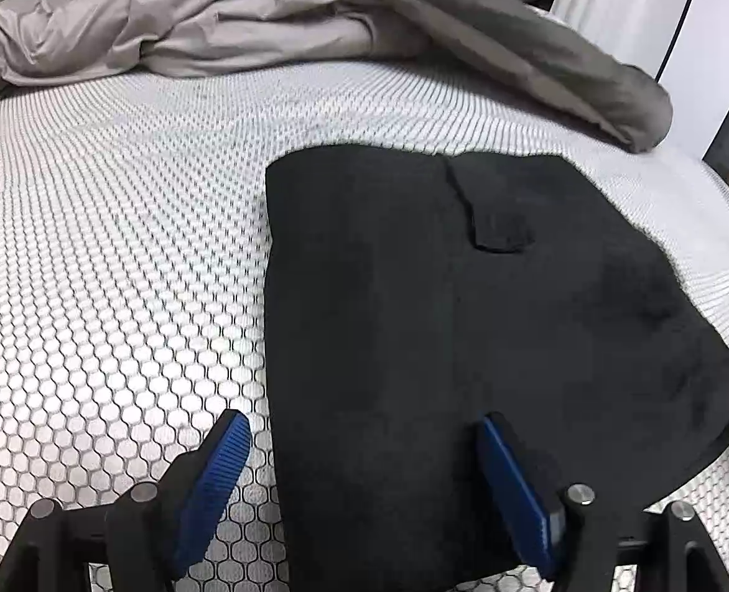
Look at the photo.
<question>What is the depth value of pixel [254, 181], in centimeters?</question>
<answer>The z-distance from the camera to pixel [254, 181] is 28.2 centimeters.</answer>
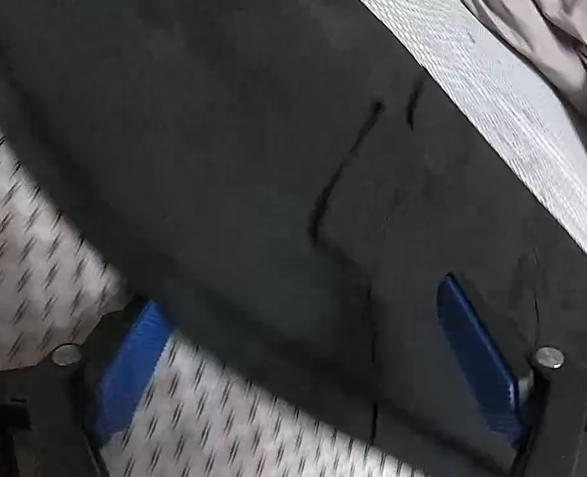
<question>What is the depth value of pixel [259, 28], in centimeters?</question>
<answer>The z-distance from the camera to pixel [259, 28] is 16.9 centimeters.</answer>
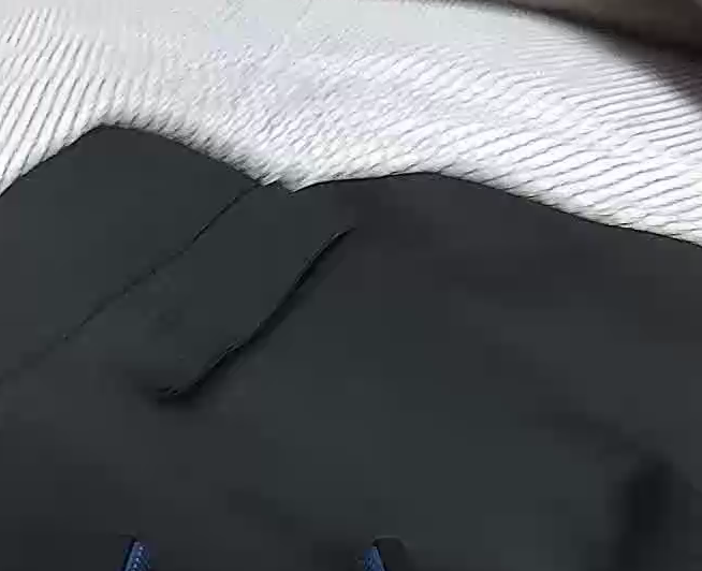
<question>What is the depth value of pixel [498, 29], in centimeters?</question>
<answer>The z-distance from the camera to pixel [498, 29] is 44.6 centimeters.</answer>
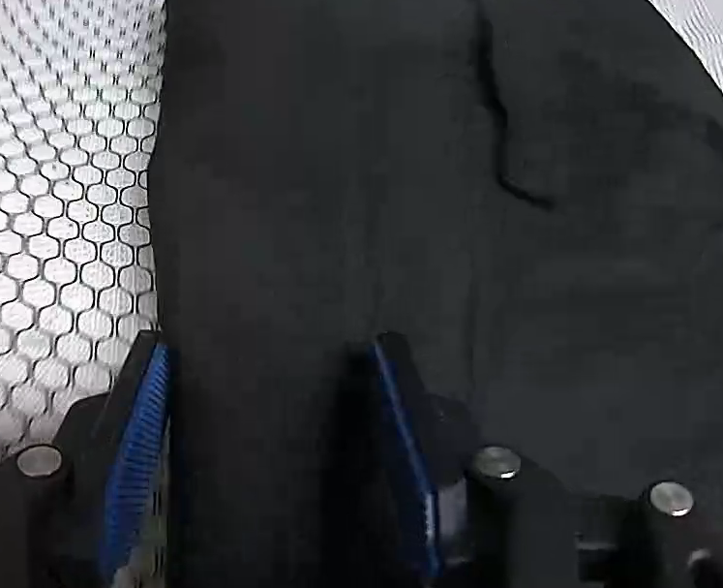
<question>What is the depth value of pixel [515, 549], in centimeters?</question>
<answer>The z-distance from the camera to pixel [515, 549] is 6.6 centimeters.</answer>
